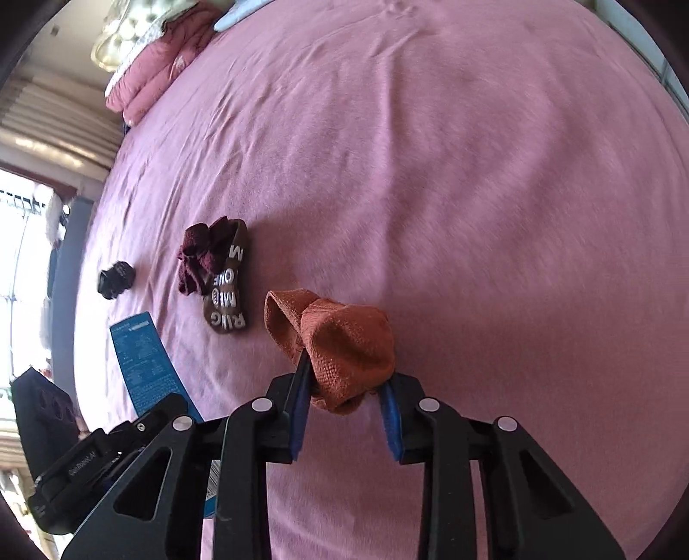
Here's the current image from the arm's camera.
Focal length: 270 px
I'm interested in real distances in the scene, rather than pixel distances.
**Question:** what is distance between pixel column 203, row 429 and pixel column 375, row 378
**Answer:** 6.5 cm

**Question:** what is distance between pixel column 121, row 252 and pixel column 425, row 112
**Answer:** 60.4 cm

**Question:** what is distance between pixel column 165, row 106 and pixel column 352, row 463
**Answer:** 105.5 cm

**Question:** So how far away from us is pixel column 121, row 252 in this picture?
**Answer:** 41.8 cm

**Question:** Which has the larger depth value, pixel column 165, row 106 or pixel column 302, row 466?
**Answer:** pixel column 165, row 106

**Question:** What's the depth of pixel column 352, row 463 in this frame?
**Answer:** 13.9 cm

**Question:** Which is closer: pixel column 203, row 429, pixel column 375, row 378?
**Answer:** pixel column 203, row 429

